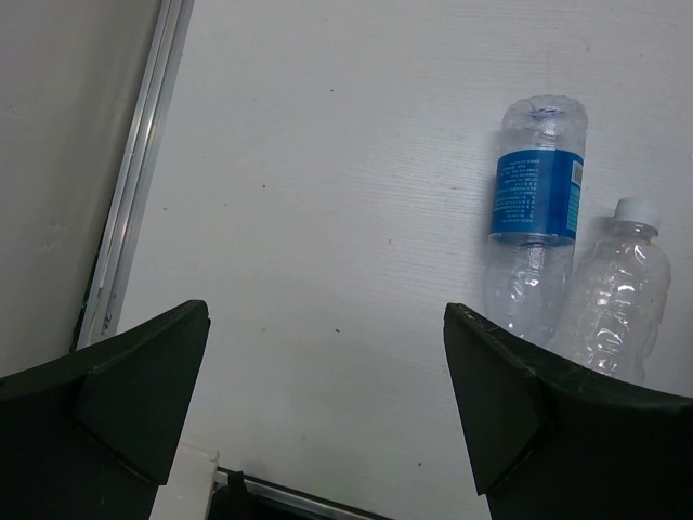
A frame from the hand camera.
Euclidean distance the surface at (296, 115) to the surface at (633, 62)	31cm
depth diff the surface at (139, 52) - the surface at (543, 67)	11cm
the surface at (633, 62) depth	37cm
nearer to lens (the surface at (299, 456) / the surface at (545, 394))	The surface at (545, 394)
